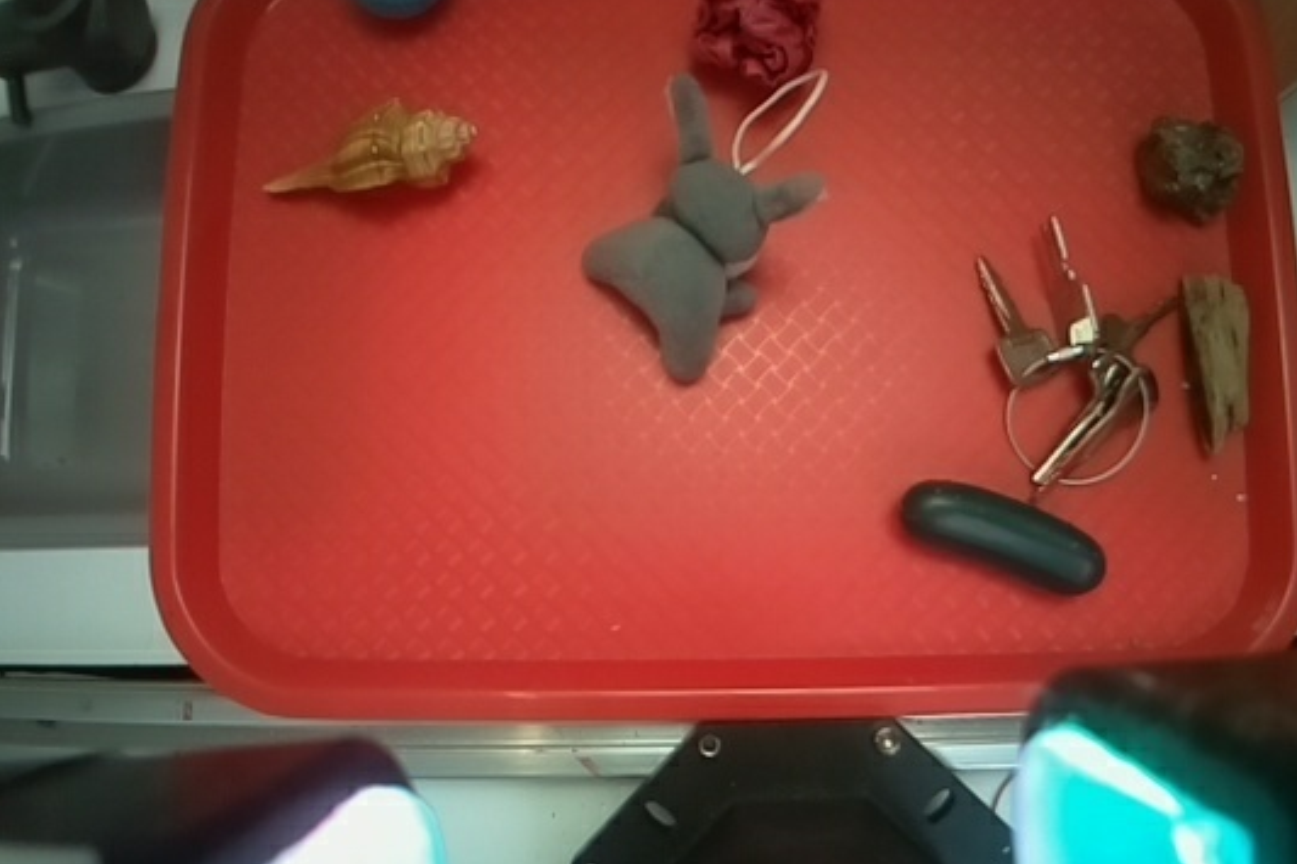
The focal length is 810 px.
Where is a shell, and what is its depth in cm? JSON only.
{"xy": [380, 152], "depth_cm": 27.2}
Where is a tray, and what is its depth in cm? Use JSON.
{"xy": [485, 570], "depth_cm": 28.4}
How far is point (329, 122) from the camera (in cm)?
29.1
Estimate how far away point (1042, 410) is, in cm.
29.0
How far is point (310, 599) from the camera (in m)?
0.282
